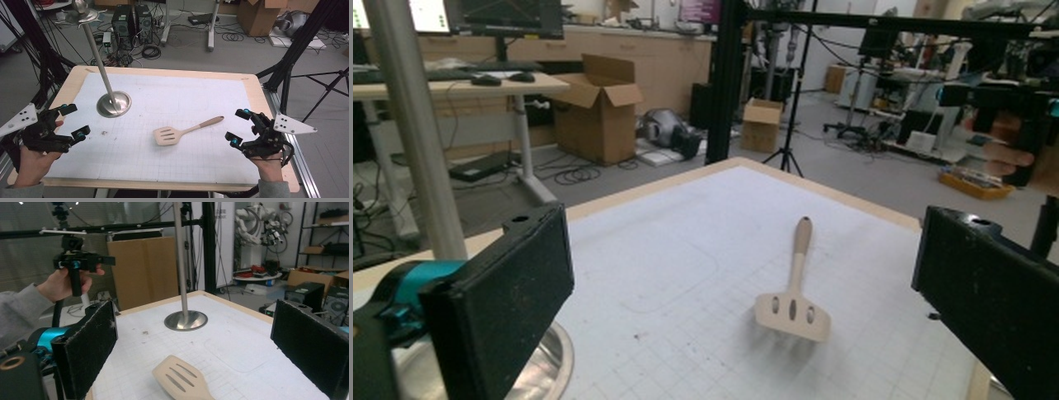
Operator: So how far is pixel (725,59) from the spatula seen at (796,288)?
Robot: About 1.34 m.
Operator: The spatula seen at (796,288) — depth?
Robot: About 0.44 m.
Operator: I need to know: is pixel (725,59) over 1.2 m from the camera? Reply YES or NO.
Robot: YES.
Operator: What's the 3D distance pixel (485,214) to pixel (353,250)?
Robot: About 0.47 m.
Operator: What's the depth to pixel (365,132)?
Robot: About 1.97 m.
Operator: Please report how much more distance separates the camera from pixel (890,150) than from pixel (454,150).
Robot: About 1.34 m.
